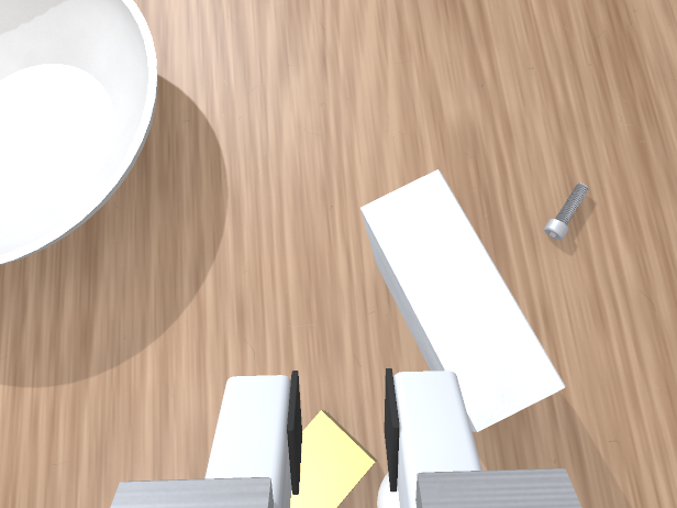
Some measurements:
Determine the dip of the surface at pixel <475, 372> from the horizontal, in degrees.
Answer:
0
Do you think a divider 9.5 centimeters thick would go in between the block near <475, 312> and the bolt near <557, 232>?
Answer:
No
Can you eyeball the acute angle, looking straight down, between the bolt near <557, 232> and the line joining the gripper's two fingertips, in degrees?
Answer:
54
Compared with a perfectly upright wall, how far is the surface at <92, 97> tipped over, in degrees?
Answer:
90
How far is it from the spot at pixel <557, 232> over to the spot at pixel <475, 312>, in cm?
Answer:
9.3
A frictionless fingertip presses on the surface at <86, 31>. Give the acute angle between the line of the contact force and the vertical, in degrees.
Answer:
42
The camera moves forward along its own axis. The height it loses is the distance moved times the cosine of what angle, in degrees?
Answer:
18
